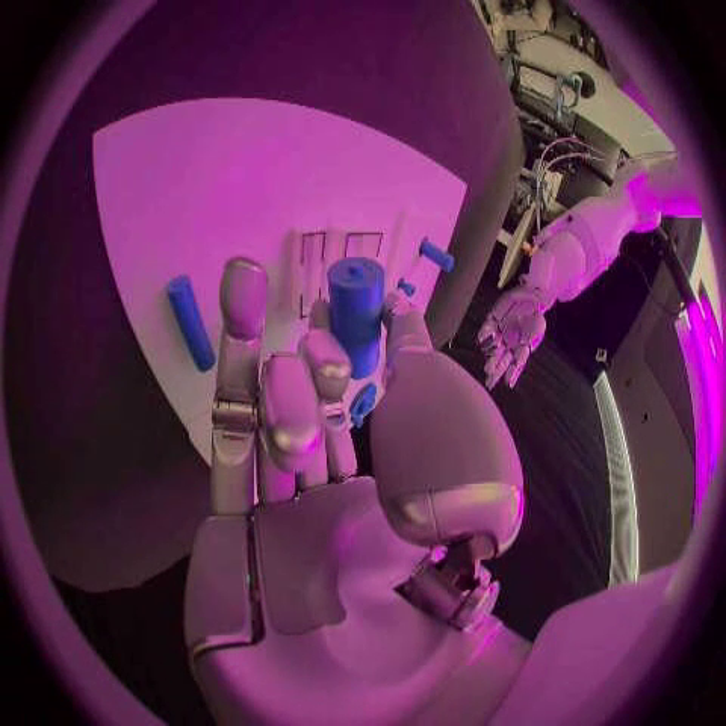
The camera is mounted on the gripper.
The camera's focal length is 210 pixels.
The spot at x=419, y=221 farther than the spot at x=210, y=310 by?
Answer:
around 10.0 cm
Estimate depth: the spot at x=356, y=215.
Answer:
around 15.7 cm
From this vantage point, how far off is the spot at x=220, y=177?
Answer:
around 7.8 cm
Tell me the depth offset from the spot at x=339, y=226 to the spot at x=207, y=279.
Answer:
around -4.9 cm
